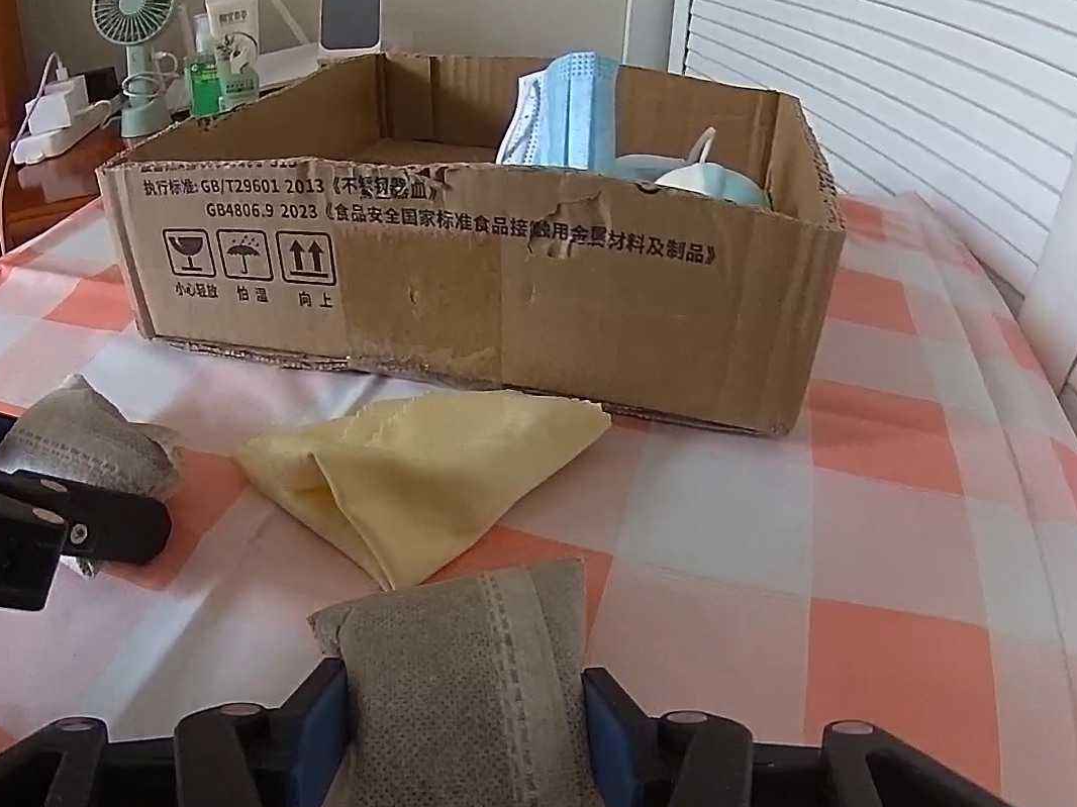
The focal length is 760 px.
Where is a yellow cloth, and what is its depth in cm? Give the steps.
Pixel: (410, 481)
Edge pixels: (300, 519), (601, 433)
Apparent size = √((601 − 300)² + (519 − 433)²) = 313 px
Actual size ≈ 9.2 cm
Depth = focal length × actual size / apparent size = 760 × 9.2 / 313 = 22.3 cm
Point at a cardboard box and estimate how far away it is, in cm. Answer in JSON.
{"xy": [343, 220], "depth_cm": 22.5}
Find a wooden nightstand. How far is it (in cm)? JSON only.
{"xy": [51, 189], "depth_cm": 60.6}
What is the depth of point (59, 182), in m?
0.617
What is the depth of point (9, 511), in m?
0.118
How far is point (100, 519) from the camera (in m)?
0.156
